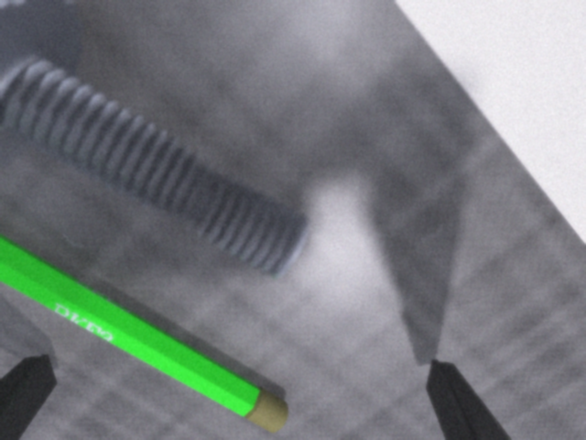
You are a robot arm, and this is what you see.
sideways offset of the pencil at <137, 335> from fingertips:
0.020 m left
jaw alignment to point <412, 293>:
0.038 m right, 0.017 m up
forward distance from fingertips along the tool axis to point <446, 159>:
0.006 m
jaw tip to point <228, 103> distance:
0.058 m
Aim at the pencil at <137, 335> image vertical direction:
up
